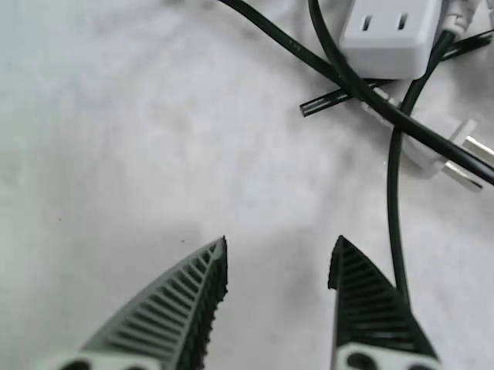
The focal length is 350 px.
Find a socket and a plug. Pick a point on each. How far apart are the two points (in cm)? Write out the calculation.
Socket: at (386, 35), depth ≈ 12.0 cm
Plug: at (421, 156), depth ≈ 12.2 cm
Gap in the image plane ≈ 4.3 cm
Depth gap = 12.2 − 12.0 = 0.2 cm
Distance = √(gap in the image plane² + depth gap²) = √(4.3² + 0.2²) = 4.3 cm
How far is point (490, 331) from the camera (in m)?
0.115
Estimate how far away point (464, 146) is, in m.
0.121
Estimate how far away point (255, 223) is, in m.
0.131
